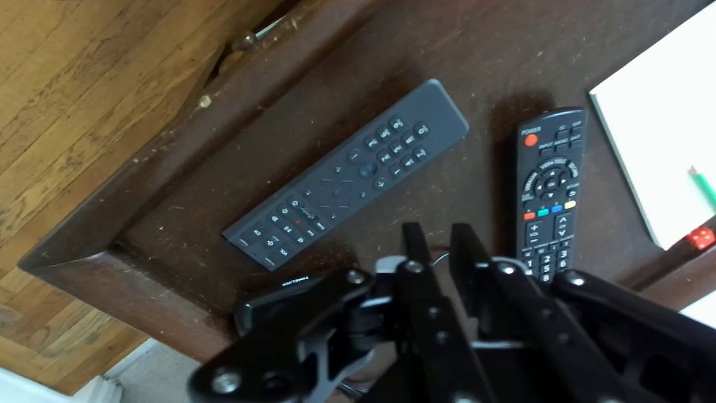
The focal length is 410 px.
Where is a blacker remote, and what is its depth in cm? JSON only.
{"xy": [551, 184], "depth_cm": 28.7}
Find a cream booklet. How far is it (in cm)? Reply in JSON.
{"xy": [659, 122], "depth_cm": 30.1}
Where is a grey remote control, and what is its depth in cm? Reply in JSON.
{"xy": [346, 176], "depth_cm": 26.0}
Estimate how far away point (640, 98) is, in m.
0.29
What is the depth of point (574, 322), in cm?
9.3
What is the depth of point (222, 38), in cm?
82.6
